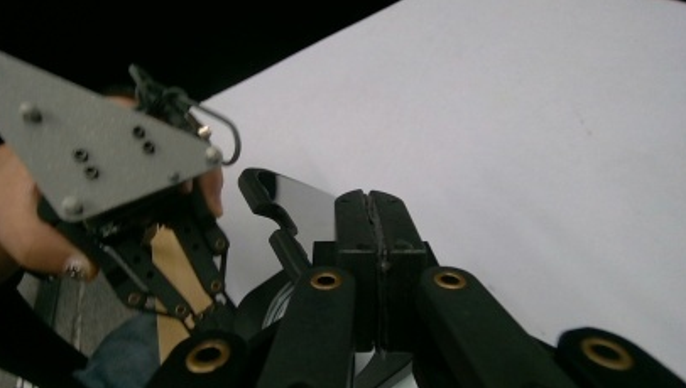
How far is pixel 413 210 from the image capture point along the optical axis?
286 millimetres

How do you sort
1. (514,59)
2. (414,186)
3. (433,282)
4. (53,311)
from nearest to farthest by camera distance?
(433,282) < (414,186) < (514,59) < (53,311)

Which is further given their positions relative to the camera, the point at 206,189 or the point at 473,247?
the point at 473,247

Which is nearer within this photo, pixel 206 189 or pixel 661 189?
pixel 206 189

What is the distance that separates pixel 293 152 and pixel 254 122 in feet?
0.265

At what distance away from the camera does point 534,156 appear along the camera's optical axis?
0.288 meters

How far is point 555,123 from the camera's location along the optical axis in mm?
302

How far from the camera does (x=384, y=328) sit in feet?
0.260

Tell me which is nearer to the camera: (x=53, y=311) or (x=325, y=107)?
(x=325, y=107)

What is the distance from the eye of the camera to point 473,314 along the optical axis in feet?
0.199

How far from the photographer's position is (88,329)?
1.278 m

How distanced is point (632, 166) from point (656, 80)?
3.98 inches

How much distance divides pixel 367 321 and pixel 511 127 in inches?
11.15

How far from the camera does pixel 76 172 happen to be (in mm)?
132

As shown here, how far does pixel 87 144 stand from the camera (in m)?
0.133

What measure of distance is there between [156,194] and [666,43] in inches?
16.83

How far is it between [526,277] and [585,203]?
72mm

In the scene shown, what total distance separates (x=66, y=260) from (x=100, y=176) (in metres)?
0.069

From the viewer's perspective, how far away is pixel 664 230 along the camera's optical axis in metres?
0.229

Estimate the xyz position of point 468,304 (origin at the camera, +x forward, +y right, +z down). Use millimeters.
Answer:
(63, 22, 19)

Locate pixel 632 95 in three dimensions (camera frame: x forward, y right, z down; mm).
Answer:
(301, 235, -80)

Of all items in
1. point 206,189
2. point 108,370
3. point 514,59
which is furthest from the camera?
point 108,370

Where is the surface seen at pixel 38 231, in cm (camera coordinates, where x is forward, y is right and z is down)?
(16.6, -14.1, 1.8)
